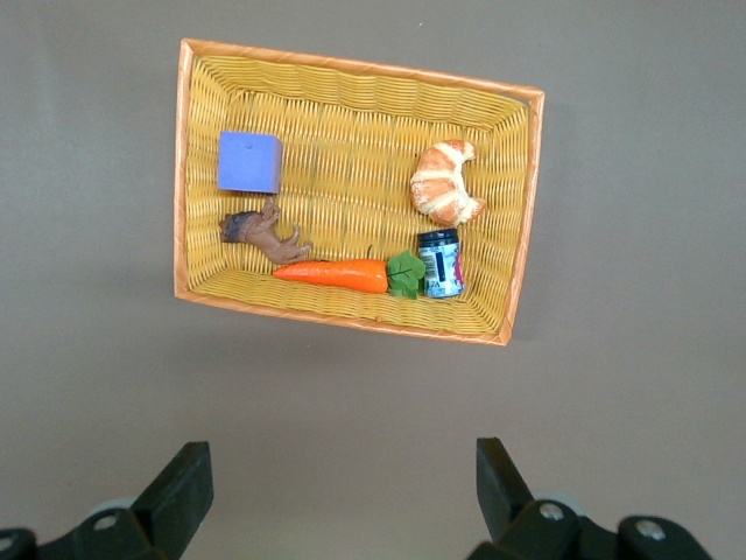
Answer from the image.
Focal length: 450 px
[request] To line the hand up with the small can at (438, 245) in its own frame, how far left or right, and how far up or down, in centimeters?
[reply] 8.7 to the right / 6.0 up
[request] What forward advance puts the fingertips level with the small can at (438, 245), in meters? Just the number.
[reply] 0.366
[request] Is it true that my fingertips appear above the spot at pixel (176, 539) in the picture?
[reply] yes
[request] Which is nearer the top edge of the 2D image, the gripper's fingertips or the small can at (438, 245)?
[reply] the small can at (438, 245)
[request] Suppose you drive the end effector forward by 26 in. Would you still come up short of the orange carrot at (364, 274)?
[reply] no
